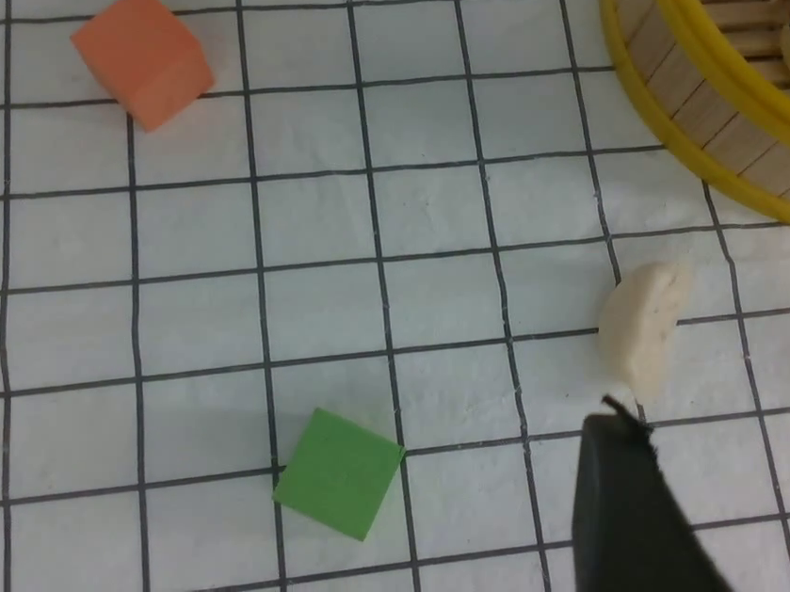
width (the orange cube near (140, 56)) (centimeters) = 4.0
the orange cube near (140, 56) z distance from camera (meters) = 0.331
